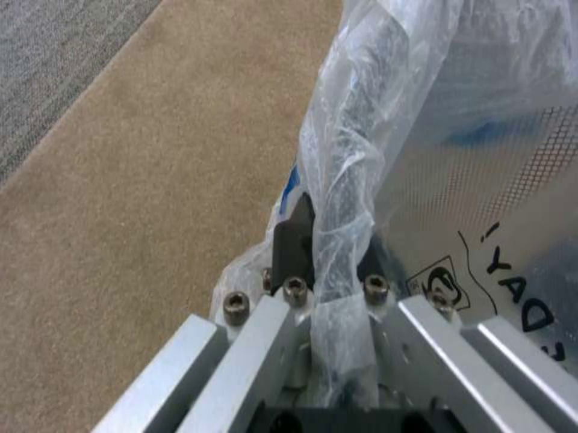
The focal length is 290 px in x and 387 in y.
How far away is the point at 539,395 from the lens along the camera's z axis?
6.4cm

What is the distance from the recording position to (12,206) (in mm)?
357

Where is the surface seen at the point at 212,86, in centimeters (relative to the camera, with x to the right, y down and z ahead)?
(-12.7, -15.9, 47.3)

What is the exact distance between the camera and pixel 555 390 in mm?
63

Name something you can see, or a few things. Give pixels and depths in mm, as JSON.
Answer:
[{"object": "bin", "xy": [481, 150], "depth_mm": 196}]

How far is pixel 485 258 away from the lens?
22.4 cm

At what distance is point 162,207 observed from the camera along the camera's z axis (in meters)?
0.390

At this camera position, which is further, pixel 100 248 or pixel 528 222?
pixel 100 248

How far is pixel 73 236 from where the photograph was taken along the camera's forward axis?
1.174 feet

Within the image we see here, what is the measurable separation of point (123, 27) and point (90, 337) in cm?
38.4

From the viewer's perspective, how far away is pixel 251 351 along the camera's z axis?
0.235ft

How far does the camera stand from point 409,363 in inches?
3.21

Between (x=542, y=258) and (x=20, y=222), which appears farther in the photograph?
(x=20, y=222)

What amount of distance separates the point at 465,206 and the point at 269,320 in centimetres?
19.4

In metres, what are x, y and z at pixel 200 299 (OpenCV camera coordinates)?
(-0.111, 0.075, 0.359)

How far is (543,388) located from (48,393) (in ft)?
1.324

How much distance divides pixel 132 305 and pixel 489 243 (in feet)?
1.191

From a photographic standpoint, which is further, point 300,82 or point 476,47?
point 300,82
